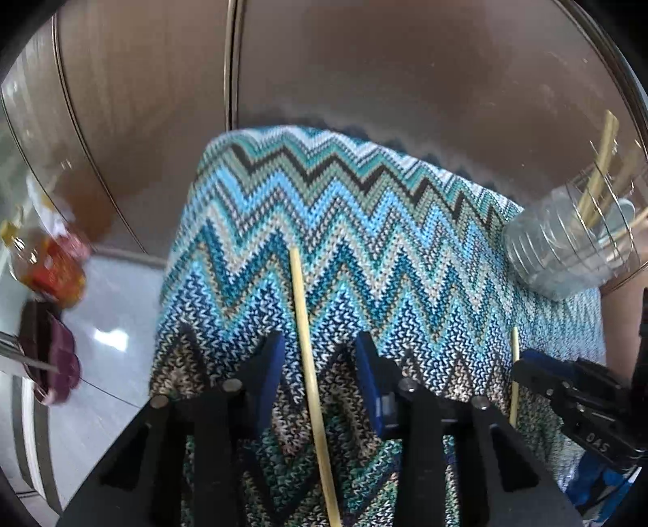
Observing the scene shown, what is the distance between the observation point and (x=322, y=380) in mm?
120

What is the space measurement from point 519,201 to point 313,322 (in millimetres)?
332

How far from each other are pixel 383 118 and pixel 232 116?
15.2 centimetres

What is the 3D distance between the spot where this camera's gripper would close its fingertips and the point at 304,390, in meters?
0.030

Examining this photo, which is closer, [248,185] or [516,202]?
[248,185]

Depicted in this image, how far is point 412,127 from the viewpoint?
0.672 feet

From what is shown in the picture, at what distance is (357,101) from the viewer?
0.189 meters

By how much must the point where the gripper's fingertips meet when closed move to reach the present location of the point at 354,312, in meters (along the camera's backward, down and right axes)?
(-0.009, -0.012, 0.019)

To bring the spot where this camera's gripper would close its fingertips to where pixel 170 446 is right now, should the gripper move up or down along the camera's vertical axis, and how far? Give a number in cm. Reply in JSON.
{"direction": "down", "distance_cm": 1.8}

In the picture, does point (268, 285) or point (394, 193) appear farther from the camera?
point (394, 193)

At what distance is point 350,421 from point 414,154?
25.6 cm

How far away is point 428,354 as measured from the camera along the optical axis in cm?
13.8

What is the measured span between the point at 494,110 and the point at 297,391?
0.943 ft

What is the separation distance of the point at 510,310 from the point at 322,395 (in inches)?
6.90

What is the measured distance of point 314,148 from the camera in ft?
0.643

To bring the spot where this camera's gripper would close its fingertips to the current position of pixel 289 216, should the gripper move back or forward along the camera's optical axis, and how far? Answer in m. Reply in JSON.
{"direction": "forward", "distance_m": 0.026}

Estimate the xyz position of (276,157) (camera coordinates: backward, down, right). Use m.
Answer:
(-0.179, -0.091, -0.036)

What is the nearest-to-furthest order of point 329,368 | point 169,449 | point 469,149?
point 169,449
point 329,368
point 469,149

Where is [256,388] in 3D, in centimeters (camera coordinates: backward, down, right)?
(-7.7, 4.0, -2.2)

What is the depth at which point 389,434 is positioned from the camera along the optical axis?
0.067 m

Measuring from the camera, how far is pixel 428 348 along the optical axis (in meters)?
0.140

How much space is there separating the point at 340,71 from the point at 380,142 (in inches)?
3.51

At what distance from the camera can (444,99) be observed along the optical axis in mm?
169

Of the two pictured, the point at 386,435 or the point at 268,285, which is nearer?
the point at 386,435

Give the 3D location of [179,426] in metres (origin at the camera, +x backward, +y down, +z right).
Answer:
(-0.062, 0.052, -0.048)

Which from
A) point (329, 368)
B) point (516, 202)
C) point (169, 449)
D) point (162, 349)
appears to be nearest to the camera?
point (169, 449)

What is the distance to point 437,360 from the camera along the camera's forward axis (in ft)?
0.453
